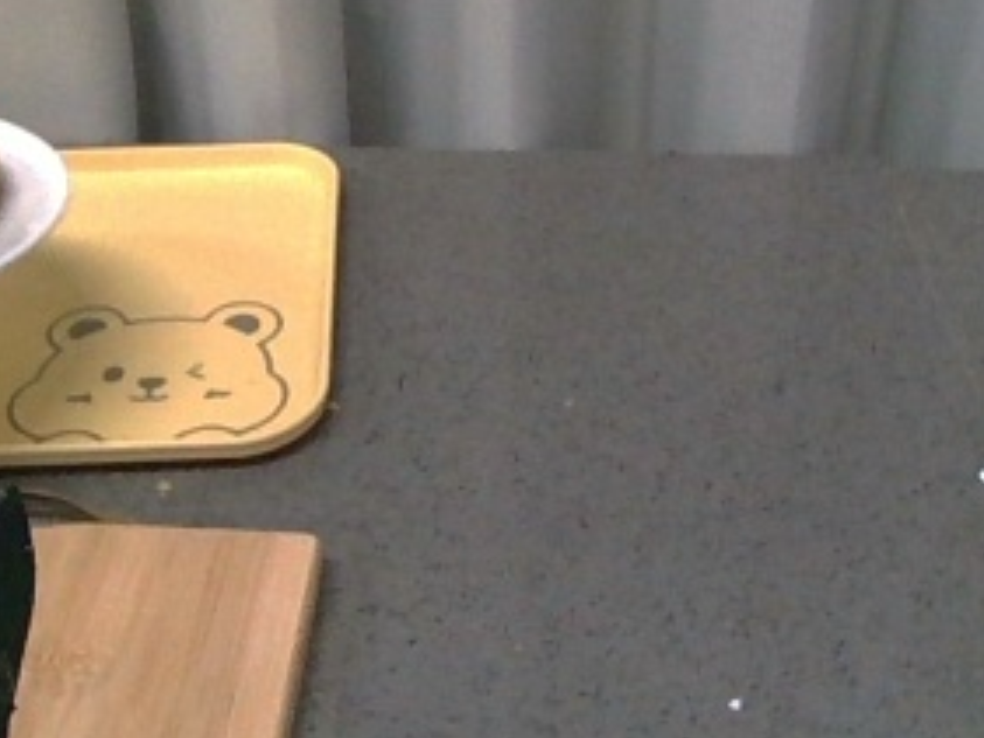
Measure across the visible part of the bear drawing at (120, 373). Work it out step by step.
Real span ≈ 9.6 cm
Opposite edges: (31, 378), (273, 367)
Apparent span = sqrt((273 - 31)^2 + (378 - 367)^2) = 242 px
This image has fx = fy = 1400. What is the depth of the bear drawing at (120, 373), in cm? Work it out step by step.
Depth = focal length * real span / apparent span = 1400 * 9.6 / 242 = 55.5 cm
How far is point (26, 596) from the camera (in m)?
0.10
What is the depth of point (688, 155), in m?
0.72
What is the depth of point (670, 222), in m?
0.66
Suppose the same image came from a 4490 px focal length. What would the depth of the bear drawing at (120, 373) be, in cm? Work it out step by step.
Depth = focal length * real span / apparent span = 4490 * 9.6 / 242 = 178.1 cm
